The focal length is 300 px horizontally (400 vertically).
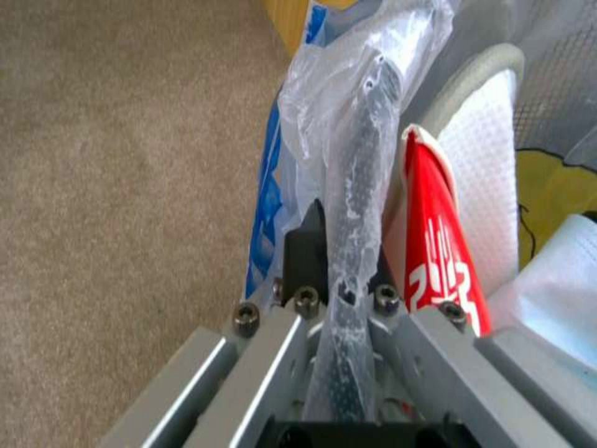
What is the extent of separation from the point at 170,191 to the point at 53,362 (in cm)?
19.9

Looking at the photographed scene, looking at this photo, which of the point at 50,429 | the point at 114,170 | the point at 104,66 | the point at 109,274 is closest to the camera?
the point at 50,429

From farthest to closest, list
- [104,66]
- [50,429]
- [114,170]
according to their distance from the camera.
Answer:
[104,66], [114,170], [50,429]

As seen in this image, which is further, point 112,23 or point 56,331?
point 112,23

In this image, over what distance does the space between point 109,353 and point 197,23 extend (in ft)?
1.471

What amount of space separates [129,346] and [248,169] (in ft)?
0.780

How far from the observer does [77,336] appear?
0.341m

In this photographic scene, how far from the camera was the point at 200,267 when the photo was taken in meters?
0.398

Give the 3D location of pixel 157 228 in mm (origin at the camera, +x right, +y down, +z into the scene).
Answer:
(-191, 4, 407)

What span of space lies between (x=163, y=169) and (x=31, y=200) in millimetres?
163

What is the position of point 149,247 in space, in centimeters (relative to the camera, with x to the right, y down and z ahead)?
(-19.6, 2.3, 39.5)

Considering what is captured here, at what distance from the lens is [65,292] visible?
35.6cm

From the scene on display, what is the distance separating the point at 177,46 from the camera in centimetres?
53.1

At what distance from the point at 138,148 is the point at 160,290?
173mm

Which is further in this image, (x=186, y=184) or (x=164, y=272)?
(x=186, y=184)

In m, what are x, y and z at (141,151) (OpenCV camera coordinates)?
(-0.232, -0.081, 0.444)

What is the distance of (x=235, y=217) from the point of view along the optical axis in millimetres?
433

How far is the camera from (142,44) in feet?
1.705

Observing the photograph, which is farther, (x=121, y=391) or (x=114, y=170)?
(x=114, y=170)

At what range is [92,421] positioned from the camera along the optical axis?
316 millimetres

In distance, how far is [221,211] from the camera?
432 millimetres

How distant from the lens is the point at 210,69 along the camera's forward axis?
0.524 meters

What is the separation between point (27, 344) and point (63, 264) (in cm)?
7.3
